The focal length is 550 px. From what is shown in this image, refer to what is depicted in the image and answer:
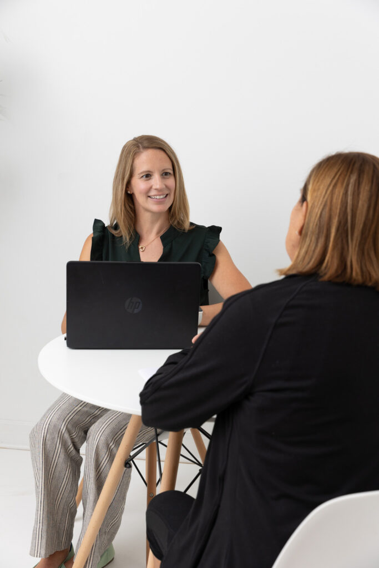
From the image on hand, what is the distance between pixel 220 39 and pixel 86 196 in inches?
36.2

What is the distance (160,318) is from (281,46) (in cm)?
141

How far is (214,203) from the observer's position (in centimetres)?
248

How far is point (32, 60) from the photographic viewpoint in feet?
8.42

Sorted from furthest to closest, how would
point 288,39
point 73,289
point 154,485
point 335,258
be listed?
point 288,39, point 154,485, point 73,289, point 335,258

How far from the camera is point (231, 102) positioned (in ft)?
7.86

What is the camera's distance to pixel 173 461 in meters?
1.46

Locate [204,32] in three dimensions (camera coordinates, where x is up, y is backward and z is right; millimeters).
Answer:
(1084, -2377, 65)

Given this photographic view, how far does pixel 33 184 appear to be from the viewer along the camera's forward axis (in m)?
2.65

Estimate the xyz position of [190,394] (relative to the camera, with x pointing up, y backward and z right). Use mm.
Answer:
(-189, -948, 2)

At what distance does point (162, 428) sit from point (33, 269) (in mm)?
1874

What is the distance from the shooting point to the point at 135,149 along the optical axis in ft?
7.06

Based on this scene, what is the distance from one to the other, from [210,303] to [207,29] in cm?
118

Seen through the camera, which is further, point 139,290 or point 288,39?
point 288,39

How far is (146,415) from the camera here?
106 cm

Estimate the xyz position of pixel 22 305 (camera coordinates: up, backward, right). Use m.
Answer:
(-0.11, -2.77, -0.84)

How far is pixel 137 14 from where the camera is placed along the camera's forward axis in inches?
95.8

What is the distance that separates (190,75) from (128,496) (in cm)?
188

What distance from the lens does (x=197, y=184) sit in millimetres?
2480

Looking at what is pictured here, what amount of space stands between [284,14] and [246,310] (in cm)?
185

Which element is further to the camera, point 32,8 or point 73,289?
point 32,8

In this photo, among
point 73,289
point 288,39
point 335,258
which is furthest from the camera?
point 288,39

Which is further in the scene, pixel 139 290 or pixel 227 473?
pixel 139 290
